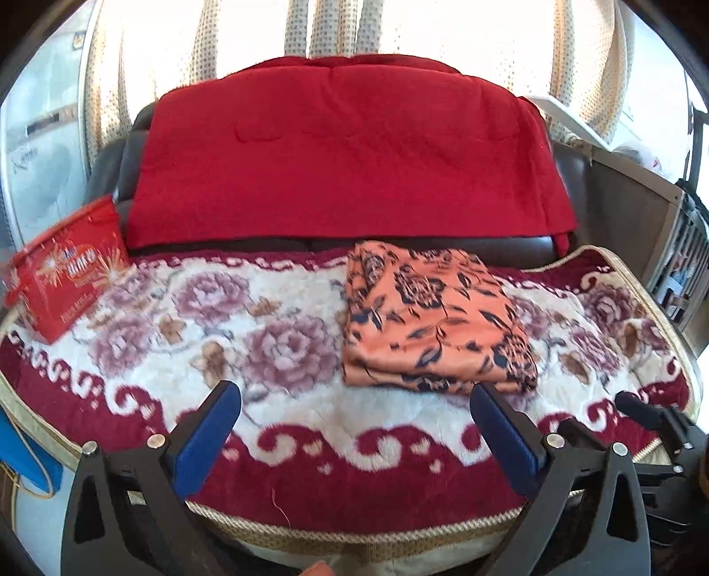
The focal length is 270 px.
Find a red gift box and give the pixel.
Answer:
(66, 275)

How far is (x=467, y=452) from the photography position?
0.228 meters

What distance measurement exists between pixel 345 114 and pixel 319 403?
592 millimetres

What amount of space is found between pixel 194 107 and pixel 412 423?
857 millimetres

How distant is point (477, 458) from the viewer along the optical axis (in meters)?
0.222

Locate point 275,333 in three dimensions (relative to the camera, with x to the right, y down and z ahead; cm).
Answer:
(-10.8, 4.5, 35.8)

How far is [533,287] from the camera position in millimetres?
502

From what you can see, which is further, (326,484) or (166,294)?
(166,294)

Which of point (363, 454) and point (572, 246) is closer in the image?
point (363, 454)

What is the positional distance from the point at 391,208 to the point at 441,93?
0.347 m

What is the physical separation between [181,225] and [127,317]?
0.285 metres

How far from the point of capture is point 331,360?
1.065ft

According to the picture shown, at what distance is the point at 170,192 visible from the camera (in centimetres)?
52.4

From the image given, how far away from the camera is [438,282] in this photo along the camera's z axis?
334 mm

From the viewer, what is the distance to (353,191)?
1.793 ft

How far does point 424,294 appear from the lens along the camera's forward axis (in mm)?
315

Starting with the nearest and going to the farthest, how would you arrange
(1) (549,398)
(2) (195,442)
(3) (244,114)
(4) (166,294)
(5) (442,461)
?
(2) (195,442), (5) (442,461), (1) (549,398), (4) (166,294), (3) (244,114)

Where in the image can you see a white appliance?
(40,150)

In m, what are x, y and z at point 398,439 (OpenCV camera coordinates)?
(0.044, 0.141, 0.246)

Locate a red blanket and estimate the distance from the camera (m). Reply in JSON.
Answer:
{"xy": [349, 150], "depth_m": 0.531}

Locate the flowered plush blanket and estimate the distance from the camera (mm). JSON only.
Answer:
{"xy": [248, 336], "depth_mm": 350}
